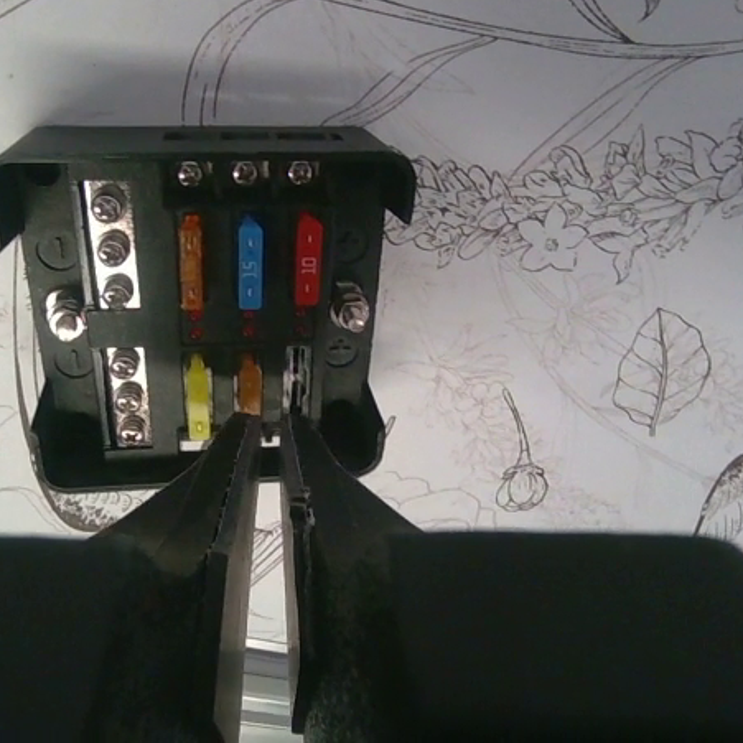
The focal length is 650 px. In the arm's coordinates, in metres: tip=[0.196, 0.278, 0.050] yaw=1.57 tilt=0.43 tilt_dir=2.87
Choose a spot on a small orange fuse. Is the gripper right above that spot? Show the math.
Small orange fuse: pixel (191, 239)
Going straight down, the gripper lands at: (249, 401)
Gap right in the picture ~ -0.011 m
Gap up in the picture ~ 0.042 m
Picture right, in the arm's axes = (cos(yaw), sin(yaw)) = (cos(1.57), sin(1.57)) = (0.001, 1.000)
Picture up, in the arm's axes = (-sin(yaw), cos(yaw)) = (-1.000, 0.001)
Move = gap right * picture right + gap up * picture up = -0.011 * (0.001, 1.000) + 0.042 * (-1.000, 0.001) = (-0.042, -0.011) m
New position = tip + move = (0.196, 0.278) + (-0.042, -0.011) = (0.154, 0.267) m
Length of the move = sqrt((-0.042)**2 + (-0.011)**2) = 0.043 m
Lined up (within 0.02 m)? 0.043 >= 0.02, so no
